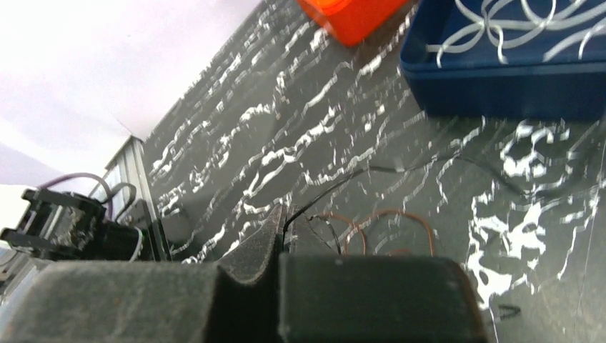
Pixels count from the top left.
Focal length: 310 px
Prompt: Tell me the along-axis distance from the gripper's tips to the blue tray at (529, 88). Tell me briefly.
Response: The axial distance from the jaws to the blue tray at (529, 88) is 8.7 centimeters.

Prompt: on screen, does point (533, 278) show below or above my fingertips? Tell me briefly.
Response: Point (533, 278) appears below the fingertips in the photo.

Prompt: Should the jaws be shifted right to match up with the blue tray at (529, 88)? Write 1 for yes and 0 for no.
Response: 1

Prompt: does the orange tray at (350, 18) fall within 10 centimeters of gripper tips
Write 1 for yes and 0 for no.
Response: 0

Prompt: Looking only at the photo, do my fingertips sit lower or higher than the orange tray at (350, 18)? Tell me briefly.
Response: The fingertips are lower in the photo.

